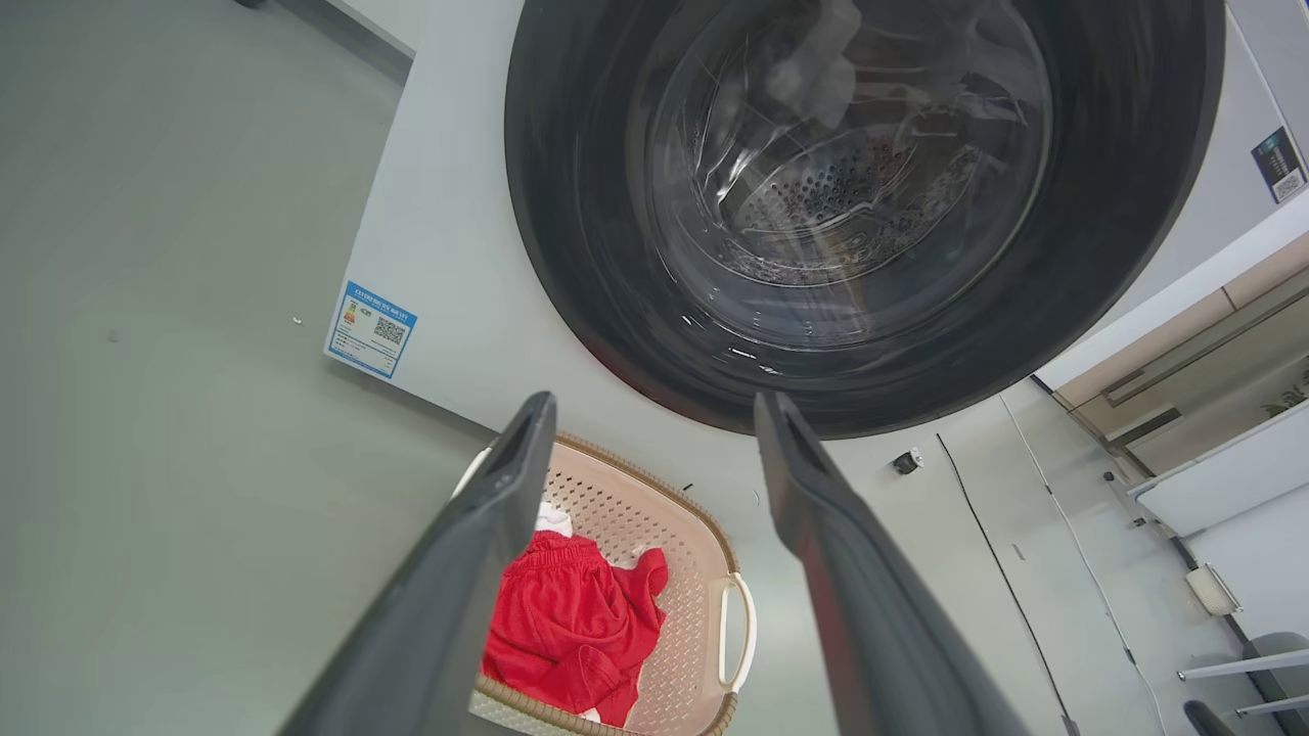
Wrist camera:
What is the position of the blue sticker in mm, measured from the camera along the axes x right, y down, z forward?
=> [-292, -63, 501]
